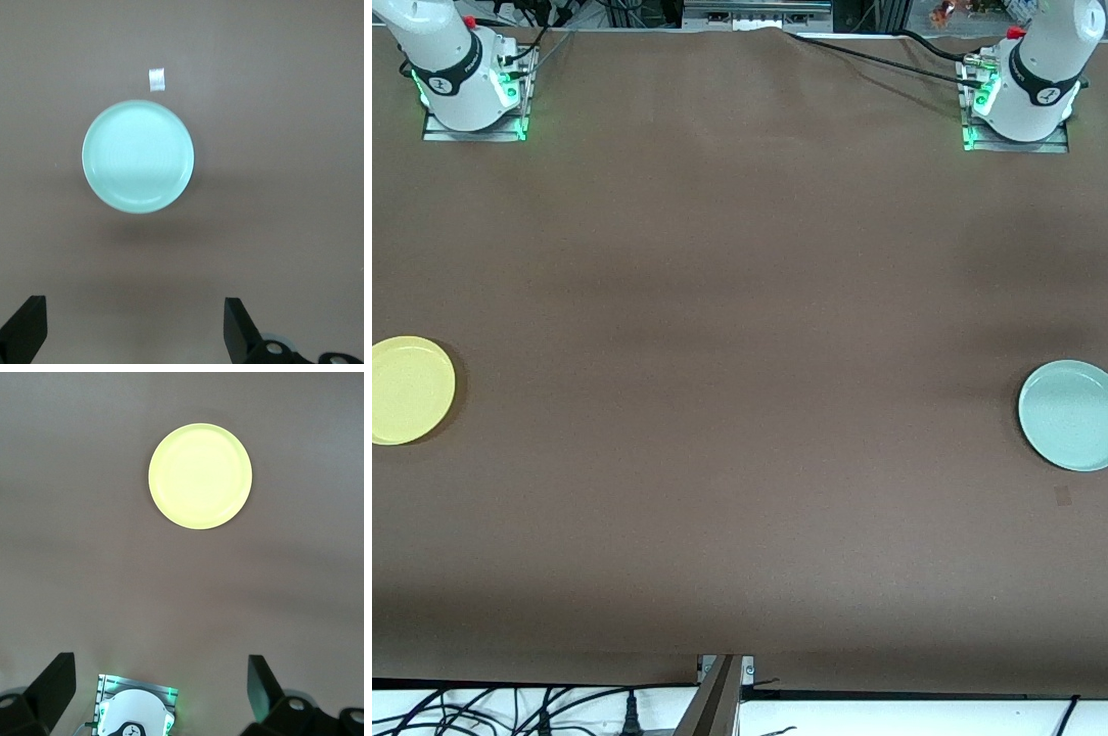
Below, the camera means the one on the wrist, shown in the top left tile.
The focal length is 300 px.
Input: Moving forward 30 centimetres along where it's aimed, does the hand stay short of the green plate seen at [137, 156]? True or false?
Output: true
